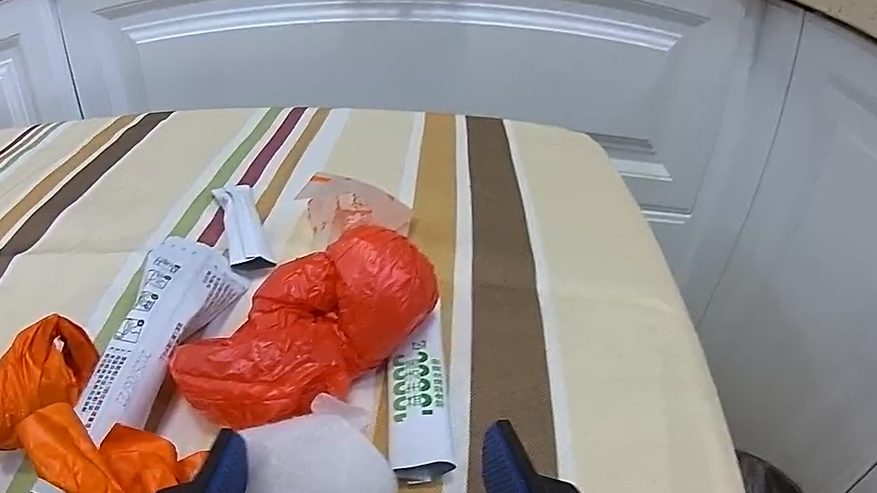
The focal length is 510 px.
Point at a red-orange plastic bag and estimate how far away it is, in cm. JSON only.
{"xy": [335, 310], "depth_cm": 17.0}
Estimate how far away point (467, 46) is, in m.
0.462
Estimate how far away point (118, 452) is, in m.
0.128
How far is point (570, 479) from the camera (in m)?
0.151
